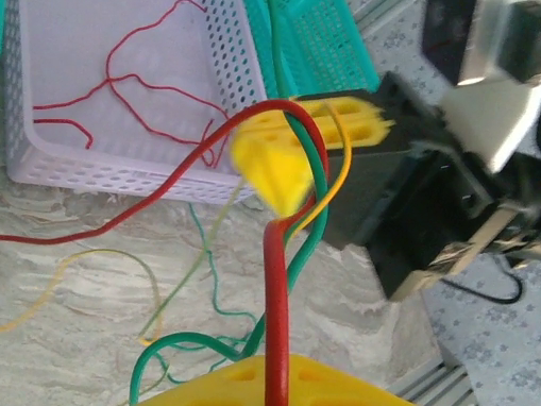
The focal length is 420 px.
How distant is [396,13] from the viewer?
0.879 m

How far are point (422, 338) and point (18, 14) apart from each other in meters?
0.695

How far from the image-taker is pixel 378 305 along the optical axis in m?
0.641

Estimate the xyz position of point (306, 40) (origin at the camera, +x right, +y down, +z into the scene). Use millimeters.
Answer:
(64, -286, 750)

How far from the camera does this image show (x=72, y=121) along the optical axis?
0.386 metres

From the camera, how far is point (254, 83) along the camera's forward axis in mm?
492

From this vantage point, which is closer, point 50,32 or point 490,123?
point 490,123

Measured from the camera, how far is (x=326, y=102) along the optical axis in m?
0.189

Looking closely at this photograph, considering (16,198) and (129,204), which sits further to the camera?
(129,204)

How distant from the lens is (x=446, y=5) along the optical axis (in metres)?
0.160

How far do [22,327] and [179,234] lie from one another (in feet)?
0.550

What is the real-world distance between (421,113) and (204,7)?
0.479 meters

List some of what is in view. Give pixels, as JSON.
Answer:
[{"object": "red cable", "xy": [274, 317]}]

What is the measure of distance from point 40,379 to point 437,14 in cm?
33.3

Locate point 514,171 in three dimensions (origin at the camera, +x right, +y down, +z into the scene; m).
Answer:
(0.113, -0.014, 0.192)

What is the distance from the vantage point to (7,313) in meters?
0.295

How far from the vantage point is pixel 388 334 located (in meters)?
0.630

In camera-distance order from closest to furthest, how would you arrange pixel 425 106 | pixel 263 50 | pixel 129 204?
pixel 425 106 < pixel 129 204 < pixel 263 50
